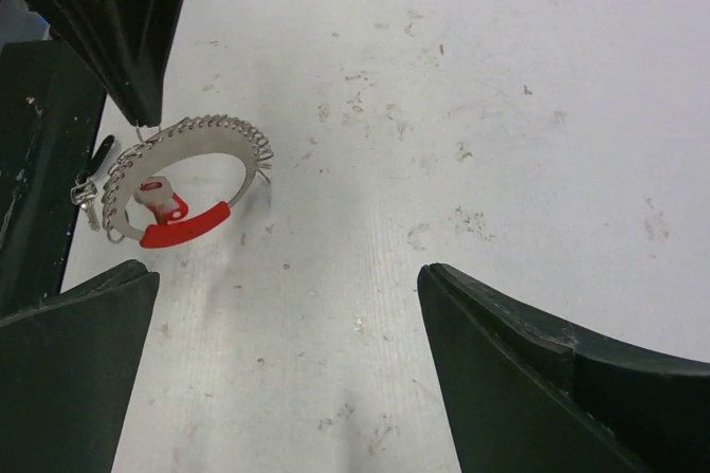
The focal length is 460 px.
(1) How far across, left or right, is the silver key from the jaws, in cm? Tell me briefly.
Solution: 19 centimeters to the left or so.
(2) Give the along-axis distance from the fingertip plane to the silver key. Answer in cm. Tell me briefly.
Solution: Approximately 21 centimeters.
